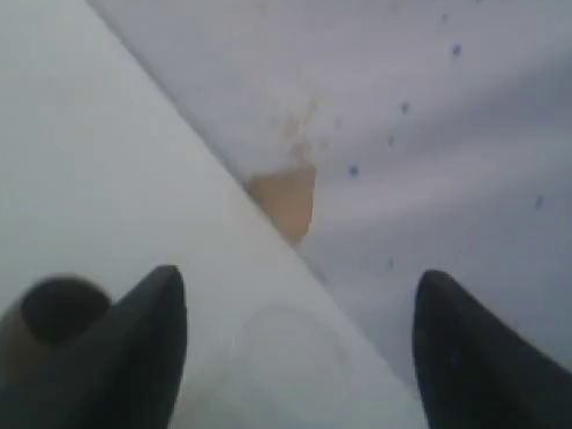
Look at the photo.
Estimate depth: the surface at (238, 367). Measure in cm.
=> 54.7
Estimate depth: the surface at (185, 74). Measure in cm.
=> 77.6
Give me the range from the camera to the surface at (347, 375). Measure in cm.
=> 62.8
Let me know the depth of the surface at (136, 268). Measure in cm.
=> 55.5
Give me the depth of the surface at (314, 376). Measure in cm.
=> 59.8
